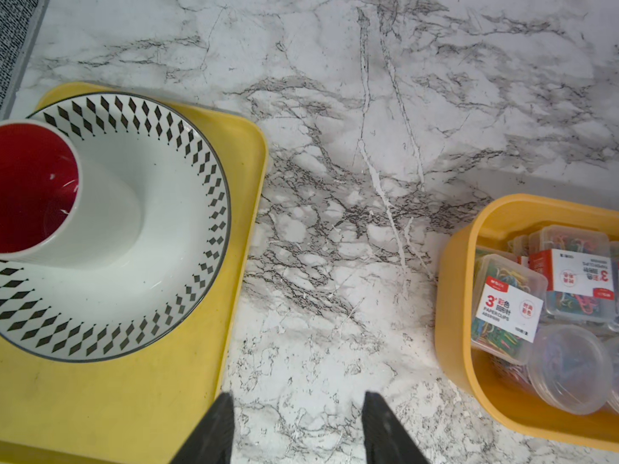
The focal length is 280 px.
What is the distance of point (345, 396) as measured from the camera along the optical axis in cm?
24.3

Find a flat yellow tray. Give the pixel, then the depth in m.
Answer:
(77, 405), 0.215 m

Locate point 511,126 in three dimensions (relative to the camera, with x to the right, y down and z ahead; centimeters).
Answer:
(21.0, -10.2, 31.5)

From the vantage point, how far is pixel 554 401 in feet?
0.695

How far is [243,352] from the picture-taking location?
24.1cm

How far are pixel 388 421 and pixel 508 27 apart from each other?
42.1 centimetres

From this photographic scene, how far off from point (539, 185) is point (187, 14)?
1.308 ft

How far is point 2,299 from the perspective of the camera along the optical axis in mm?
198

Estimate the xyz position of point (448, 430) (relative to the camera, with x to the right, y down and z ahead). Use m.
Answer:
(0.120, 0.162, 0.247)

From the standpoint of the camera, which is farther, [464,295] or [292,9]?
[292,9]

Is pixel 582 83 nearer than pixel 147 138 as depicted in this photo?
No

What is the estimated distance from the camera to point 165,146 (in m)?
0.250

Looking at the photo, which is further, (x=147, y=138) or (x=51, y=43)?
(x=51, y=43)

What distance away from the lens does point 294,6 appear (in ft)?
1.040

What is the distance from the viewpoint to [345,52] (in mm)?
312

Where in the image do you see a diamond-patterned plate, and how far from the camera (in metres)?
(165, 250), 0.240 metres

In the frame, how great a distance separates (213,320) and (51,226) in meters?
0.145

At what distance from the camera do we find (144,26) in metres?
0.293

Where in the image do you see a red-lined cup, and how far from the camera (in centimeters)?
[10,188], 18.8 centimeters

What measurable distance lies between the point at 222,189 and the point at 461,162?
9.35 inches
